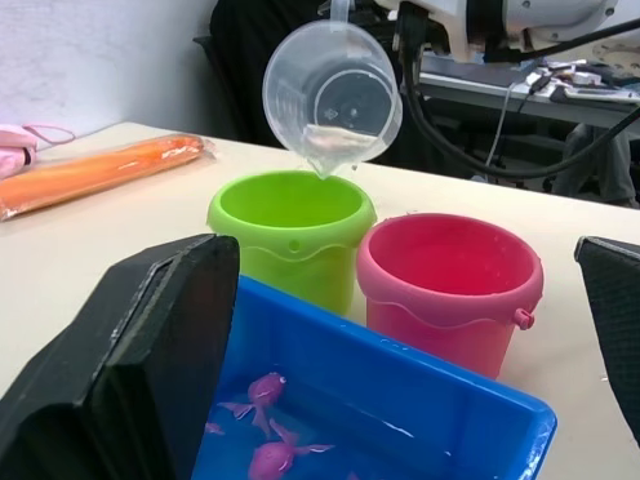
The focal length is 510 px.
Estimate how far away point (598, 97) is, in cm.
105.2
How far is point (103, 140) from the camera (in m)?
0.72
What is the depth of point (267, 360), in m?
0.28
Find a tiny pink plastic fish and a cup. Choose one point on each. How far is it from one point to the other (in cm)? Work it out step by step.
Tiny pink plastic fish: at (271, 462), depth ≈ 24.8 cm
Cup: at (449, 281), depth ≈ 35.3 cm
Gap across the image ≈ 13.4 cm
Depth gap = 35.3 − 24.8 = 10.5 cm
Total distance = √(gap across the image² + depth gap²) = √(13.4² + 10.5²) = 17.0 cm
